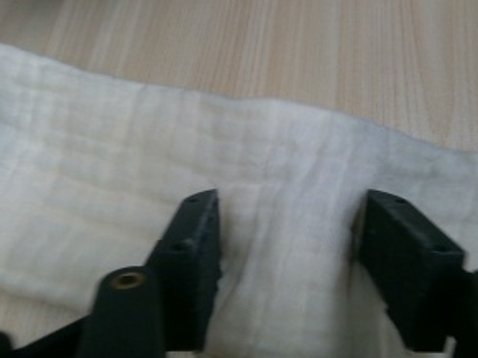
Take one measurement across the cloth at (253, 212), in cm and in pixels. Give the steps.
Physical size ≈ 7.6 cm
Edge pixels: (223, 356), (277, 101)
Size in the image = √((277 − 223)² + (356 − 101)²) = 261 px
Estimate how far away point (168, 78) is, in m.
0.14
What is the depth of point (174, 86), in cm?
14.0
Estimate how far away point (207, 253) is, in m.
0.08
